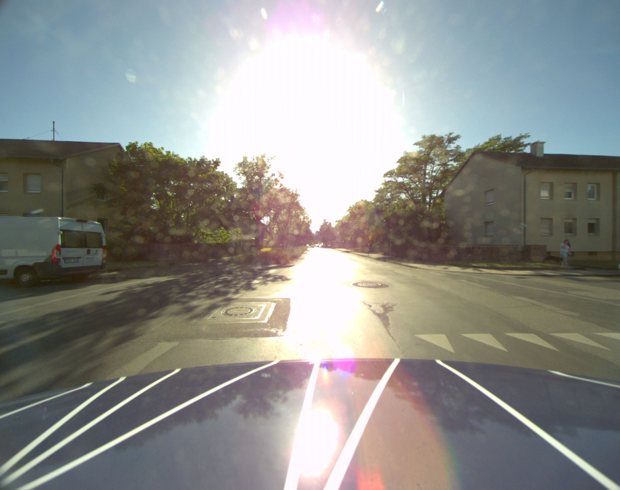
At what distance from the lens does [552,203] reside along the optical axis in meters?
17.3

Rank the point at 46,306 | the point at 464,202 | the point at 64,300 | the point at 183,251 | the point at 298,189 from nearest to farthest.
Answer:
the point at 46,306 → the point at 64,300 → the point at 183,251 → the point at 464,202 → the point at 298,189

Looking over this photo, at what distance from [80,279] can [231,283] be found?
6.46 meters

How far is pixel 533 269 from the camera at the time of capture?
12.5 m

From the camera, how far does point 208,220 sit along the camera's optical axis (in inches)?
752

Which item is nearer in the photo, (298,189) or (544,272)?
(544,272)

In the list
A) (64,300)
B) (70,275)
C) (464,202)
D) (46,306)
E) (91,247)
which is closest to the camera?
(46,306)

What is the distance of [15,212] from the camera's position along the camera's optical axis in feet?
54.8

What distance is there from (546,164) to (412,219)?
10777 mm

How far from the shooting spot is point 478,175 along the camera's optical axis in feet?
70.3

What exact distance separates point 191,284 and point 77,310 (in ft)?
11.4

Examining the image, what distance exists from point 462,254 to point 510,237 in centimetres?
576

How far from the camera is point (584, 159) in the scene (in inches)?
824

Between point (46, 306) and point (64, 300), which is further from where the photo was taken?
point (64, 300)

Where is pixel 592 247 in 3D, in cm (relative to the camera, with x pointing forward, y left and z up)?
(1761, -2238, -18)

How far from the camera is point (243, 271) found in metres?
13.7

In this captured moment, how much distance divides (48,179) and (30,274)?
1297 cm

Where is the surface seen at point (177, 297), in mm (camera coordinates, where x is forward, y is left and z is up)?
(7212, 3956, -1560)

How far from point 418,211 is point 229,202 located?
65.5 feet

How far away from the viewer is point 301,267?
617 inches

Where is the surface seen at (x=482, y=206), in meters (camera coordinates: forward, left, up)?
(20.94, -16.03, 3.58)

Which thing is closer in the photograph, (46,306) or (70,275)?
(46,306)

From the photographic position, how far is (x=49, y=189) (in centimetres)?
1675
